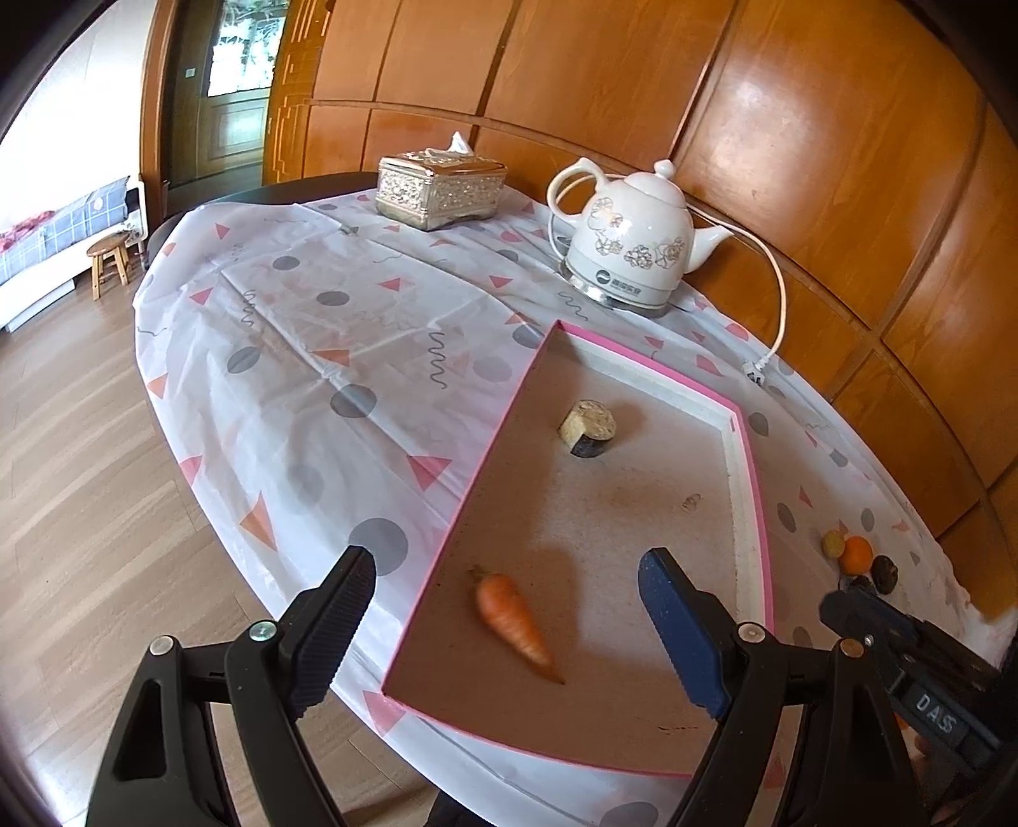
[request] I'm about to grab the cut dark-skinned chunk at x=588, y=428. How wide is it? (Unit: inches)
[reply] ~1.3in
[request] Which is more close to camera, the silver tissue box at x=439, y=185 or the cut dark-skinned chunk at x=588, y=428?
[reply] the cut dark-skinned chunk
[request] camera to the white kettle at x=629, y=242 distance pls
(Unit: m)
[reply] ~0.376m
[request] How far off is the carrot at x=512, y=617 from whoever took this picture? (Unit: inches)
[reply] ~6.1in
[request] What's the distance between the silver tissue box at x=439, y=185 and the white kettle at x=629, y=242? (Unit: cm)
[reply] ~25.2cm
